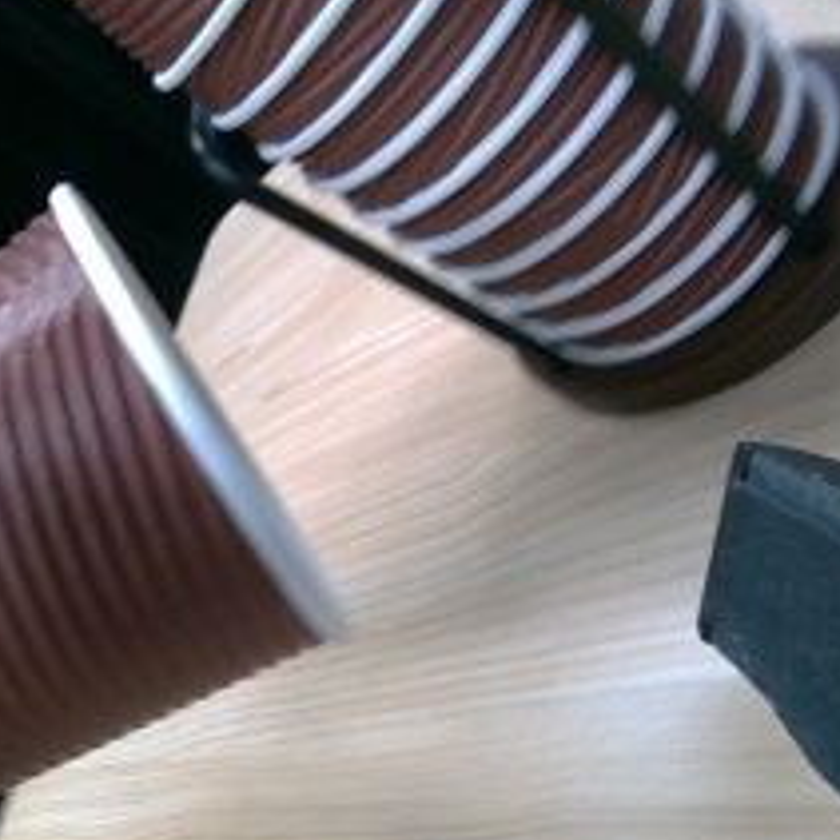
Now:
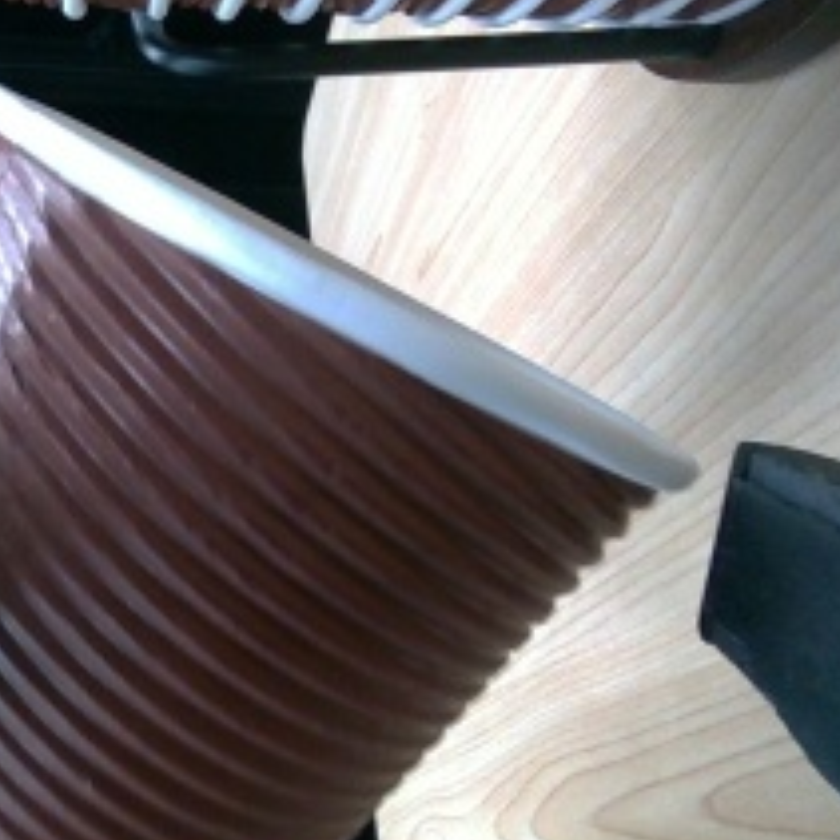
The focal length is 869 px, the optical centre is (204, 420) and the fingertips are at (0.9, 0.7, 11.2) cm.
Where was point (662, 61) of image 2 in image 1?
[531, 356]
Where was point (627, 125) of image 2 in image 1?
[481, 382]
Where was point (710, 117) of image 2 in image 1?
[537, 412]
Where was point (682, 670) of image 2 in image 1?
[331, 801]
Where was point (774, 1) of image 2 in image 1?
[613, 369]
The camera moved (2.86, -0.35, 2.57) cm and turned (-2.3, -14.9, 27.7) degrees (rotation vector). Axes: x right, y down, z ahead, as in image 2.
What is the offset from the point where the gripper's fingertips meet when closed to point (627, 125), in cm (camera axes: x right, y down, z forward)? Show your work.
Match in image 1: (481, 382)
Lens distortion: small
Without the rotation = (481, 382) rotated by (2.3, 14.9, -27.7) degrees = (684, 142)
Shift in x = 684 − 627 = 57 px
Pixels from centre = 684 − 204 = 480 px
Depth = (focal length × move right − pixels from centre × move ahead) ÷ shift = (869 × 2.86 − 480 × 2.57) ÷ 57 = (2485.34 − 1233.6) ÷ 57 = 1251.74 ÷ 57 = 22.0 cm
Right of the camera = (x − centre x) × depth ÷ focal length = (627 − 204) × 22.0 ÷ 869 = 10.7 cm
Down from the camera = (y − centre y) × depth ÷ focal length = (125 − 420) × 22.0 ÷ 869 = -7.5 cm
Offset = (right, down, depth) − fingertips = (10.7, -7.5, 22.0) − (0.9, 0.7, 11.2) = (9.8, -8.2, 10.8) cm
Between the fingers? no
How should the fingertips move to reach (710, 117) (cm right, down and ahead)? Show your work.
Match in image 1: (537, 412)
Lens distortion: small
Without the rotation = (537, 412) rotated by (2.3, 14.9, -27.7) degrees = (765, 138)
Shift in x = 765 − 710 = 55 px
Pixels from centre = 765 − 204 = 561 px
Depth = (focal length × move right − pixels from centre × move ahead) ÷ shift = (869 × 2.86 − 561 × 2.57) ÷ 55 = (2485.34 − 1441.77) ÷ 55 = 1043.57 ÷ 55 = 19.0 cm
Right of the camera = (x − centre x) × depth ÷ focal length = (710 − 204) × 19.0 ÷ 869 = 11.1 cm
Down from the camera = (y − centre y) × depth ÷ focal length = (117 − 420) × 19.0 ÷ 869 = -6.6 cm
Offset = (right, down, depth) − fingertips = (11.1, -6.6, 19.0) − (0.9, 0.7, 11.2) = (10.2, -7.3, 7.8) cm
Between the fingers? no
